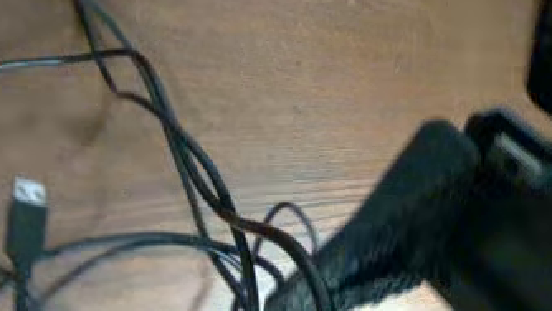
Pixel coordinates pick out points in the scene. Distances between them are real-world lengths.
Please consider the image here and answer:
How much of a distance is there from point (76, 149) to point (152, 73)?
60 millimetres

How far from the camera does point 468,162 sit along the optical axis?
0.160 meters

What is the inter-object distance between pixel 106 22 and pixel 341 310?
8.41 inches

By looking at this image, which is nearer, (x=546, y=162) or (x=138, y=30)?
(x=546, y=162)

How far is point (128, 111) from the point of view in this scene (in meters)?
0.309

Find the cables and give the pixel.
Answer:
(250, 287)

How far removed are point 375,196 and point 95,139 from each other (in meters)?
0.189

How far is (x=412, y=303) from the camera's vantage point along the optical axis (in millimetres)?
458

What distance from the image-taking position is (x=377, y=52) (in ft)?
1.415

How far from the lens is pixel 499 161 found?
0.173m

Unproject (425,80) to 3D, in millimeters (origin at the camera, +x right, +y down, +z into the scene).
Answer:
(133, -67, 469)

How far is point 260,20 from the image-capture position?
14.26 inches

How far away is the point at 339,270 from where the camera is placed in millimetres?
151

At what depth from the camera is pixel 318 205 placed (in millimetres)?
392

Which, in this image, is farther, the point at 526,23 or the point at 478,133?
the point at 526,23

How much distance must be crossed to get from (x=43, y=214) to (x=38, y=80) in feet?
0.218

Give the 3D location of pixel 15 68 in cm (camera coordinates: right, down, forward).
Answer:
(-12.3, -4.1, 27.7)

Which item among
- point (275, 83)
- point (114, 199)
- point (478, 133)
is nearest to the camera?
point (478, 133)
